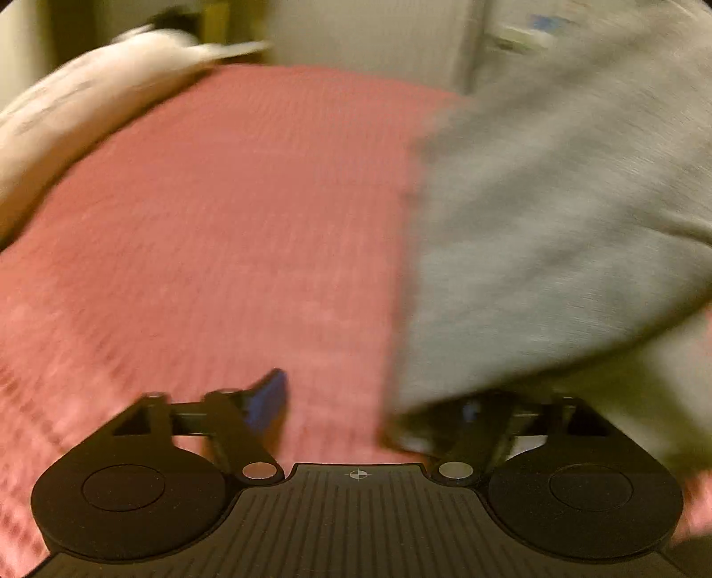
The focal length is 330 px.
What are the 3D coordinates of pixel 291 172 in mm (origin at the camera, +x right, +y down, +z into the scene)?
(-57, -104, 257)

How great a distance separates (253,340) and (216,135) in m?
0.241

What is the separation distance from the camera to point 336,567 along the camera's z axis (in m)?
0.040

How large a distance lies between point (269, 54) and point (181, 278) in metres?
1.891

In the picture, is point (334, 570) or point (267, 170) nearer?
point (334, 570)

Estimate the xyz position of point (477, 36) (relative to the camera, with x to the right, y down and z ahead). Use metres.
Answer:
(0.504, -1.141, 1.043)

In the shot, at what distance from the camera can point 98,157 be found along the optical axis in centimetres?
25.3

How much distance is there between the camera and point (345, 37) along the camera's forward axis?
1.350 m

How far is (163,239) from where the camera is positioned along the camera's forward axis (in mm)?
199

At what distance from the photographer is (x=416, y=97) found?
1.307 ft

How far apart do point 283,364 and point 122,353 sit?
0.300ft

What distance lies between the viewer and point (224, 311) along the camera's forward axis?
0.174 metres

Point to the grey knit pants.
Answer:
[556,231]

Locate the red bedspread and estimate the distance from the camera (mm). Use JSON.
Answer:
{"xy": [222, 248], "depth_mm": 202}

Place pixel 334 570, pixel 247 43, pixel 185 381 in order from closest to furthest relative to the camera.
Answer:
pixel 334 570
pixel 185 381
pixel 247 43

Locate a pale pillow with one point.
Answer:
(89, 116)

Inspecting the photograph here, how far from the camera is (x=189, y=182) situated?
238 mm

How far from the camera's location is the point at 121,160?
0.824 feet

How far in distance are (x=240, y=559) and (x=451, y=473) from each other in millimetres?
46
